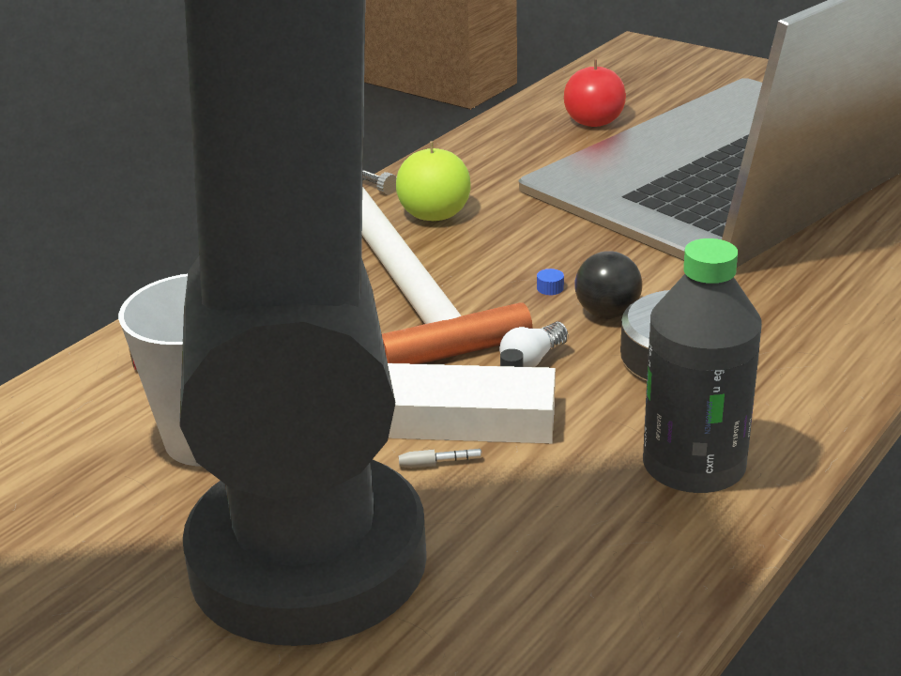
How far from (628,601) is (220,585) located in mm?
224

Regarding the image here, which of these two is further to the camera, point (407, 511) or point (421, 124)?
point (421, 124)

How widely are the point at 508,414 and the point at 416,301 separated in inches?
6.59

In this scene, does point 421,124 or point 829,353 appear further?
point 421,124

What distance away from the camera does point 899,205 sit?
44.39 inches

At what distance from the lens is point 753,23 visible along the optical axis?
3485mm

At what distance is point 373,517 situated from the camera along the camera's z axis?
0.746m

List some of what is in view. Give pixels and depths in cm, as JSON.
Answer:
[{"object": "bolt", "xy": [382, 181], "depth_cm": 116.7}, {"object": "cap", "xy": [550, 282], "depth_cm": 101.3}]

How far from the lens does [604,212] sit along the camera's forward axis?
1.108 metres

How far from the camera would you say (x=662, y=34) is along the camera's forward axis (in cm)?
343.5

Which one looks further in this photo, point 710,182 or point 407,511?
point 710,182

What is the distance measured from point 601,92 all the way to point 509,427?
50.8cm

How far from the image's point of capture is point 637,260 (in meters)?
1.061

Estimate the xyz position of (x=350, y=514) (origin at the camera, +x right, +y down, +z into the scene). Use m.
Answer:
(-0.054, 0.095, 0.712)

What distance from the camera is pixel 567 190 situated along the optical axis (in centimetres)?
114.7

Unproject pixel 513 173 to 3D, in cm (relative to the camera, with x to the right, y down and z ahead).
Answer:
(5.8, -15.1, 120.8)

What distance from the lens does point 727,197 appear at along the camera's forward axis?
112.2 cm

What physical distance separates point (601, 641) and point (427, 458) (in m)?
0.182
